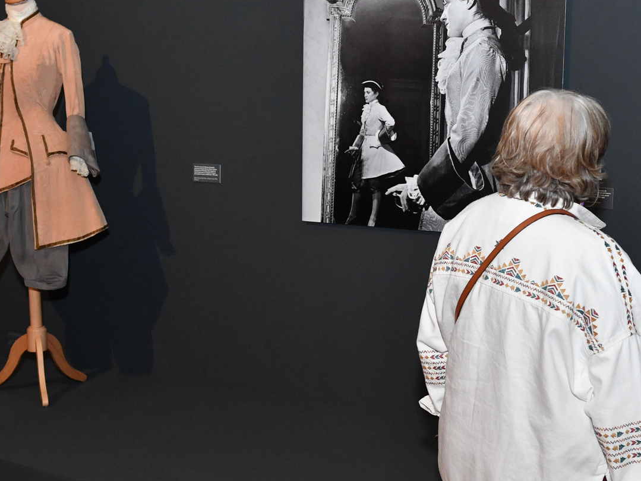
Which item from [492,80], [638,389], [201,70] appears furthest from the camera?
[201,70]

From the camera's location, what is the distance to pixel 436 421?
11.5 feet

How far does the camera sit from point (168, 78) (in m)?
3.98

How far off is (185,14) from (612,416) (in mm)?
2821

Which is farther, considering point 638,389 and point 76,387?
point 76,387

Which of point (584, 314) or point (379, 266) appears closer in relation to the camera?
point (584, 314)

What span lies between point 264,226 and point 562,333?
7.64 feet

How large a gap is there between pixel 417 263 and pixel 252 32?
3.72ft

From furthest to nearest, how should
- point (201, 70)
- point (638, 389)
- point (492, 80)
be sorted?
point (201, 70) > point (492, 80) > point (638, 389)

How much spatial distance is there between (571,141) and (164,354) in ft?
9.34

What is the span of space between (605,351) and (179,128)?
8.90ft

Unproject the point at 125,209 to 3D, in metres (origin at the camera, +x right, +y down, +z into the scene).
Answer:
(-0.84, -0.13, 4.17)

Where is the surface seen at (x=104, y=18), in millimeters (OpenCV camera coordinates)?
(-910, -944, 4104)

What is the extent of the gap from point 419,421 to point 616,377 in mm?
2018

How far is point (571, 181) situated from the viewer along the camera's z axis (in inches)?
66.5

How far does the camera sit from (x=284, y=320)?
3866 mm

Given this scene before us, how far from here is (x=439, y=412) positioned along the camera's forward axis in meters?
1.96

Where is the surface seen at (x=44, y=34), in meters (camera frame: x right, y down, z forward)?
(-1.02, -0.77, 3.63)

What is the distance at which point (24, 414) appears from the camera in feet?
12.2

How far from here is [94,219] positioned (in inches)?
146

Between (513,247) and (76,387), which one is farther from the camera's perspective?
(76,387)

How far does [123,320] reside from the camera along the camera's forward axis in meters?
4.25

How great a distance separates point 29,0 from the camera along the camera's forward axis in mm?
3675
